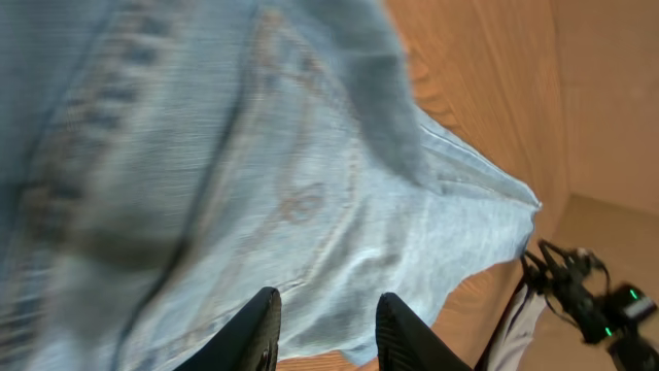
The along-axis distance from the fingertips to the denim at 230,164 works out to 9.5 centimeters.
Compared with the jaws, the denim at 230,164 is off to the left.
